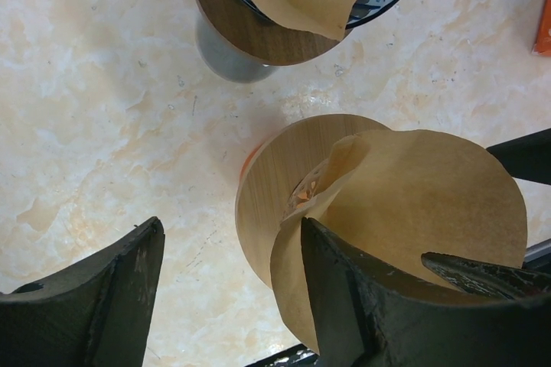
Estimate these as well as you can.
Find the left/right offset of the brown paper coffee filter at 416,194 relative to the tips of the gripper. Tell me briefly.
About 3.5 inches right.
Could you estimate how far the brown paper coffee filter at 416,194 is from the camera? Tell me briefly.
Roughly 6.2 inches.
